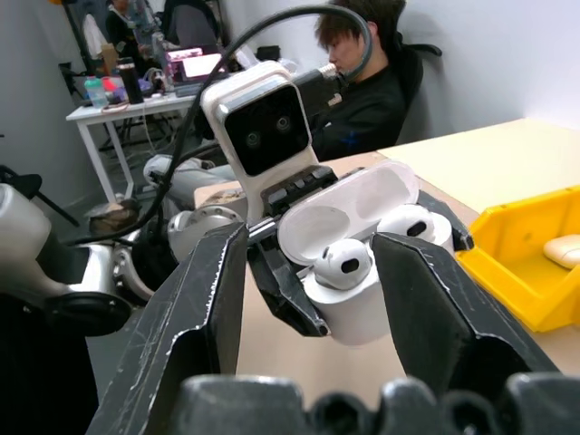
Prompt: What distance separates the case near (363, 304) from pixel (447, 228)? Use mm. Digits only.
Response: 38

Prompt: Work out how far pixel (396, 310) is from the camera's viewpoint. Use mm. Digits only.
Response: 84

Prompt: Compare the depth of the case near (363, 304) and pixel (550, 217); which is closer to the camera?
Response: case near (363, 304)

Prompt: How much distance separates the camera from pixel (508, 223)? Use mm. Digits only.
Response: 381

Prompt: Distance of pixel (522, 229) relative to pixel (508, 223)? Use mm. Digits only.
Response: 23

